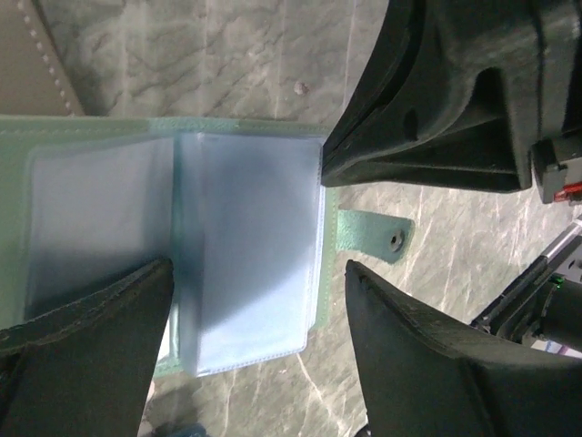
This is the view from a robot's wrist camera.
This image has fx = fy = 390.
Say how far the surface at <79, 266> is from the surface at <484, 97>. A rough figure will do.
117 millimeters

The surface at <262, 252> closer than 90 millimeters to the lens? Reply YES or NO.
NO

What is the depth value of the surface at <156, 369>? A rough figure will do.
157 millimeters

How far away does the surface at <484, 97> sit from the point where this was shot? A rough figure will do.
89 millimeters

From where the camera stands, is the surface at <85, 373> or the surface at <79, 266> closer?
the surface at <85, 373>

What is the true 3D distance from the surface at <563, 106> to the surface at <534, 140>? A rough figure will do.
17 millimeters

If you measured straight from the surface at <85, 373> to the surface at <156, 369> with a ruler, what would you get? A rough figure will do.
82 millimeters

